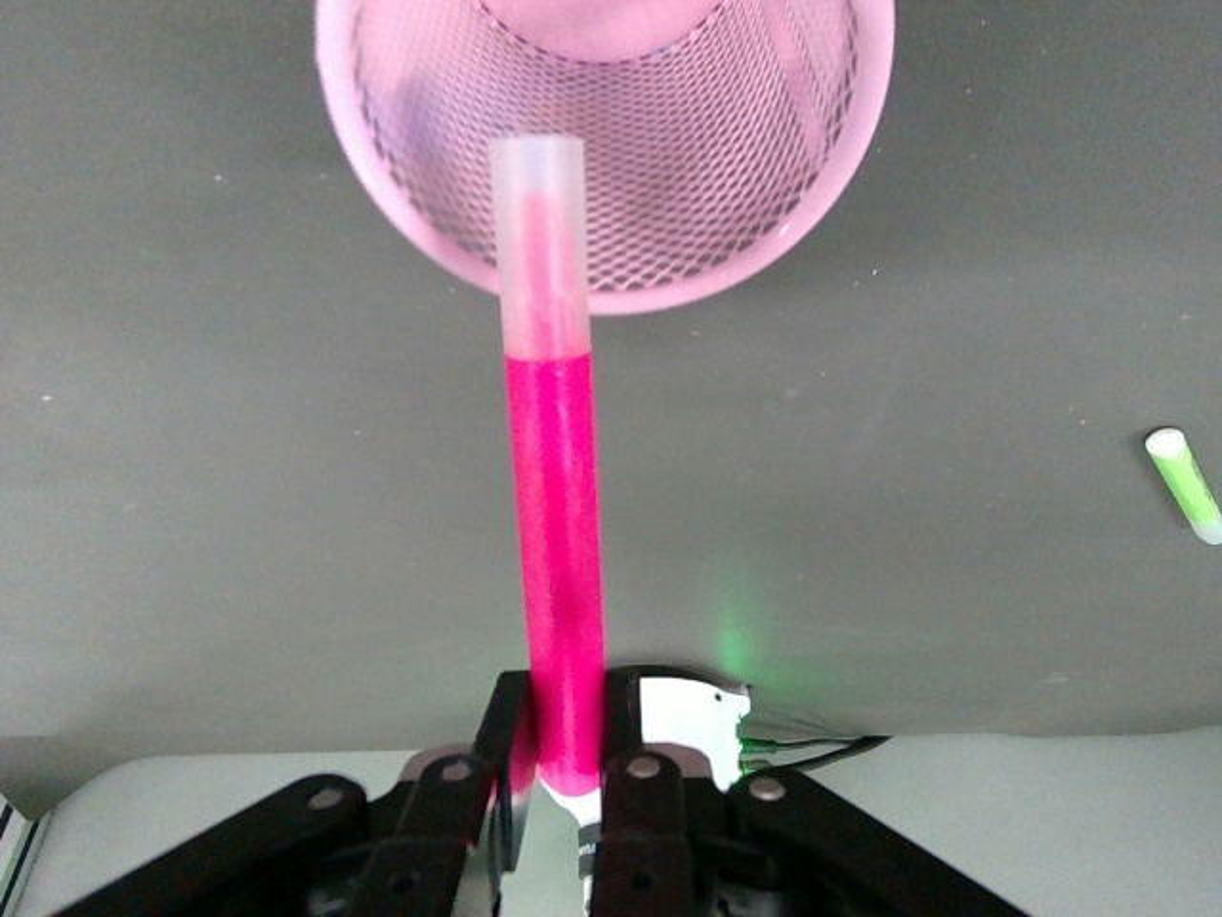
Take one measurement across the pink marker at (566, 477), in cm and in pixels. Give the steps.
True span ~ 1.4 cm
Edges: (516, 480), (596, 476)
Apparent span = sqrt((596 - 516)**2 + (480 - 476)**2) = 80 px
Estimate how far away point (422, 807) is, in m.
0.11
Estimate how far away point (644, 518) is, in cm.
41.5
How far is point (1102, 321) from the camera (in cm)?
29.7
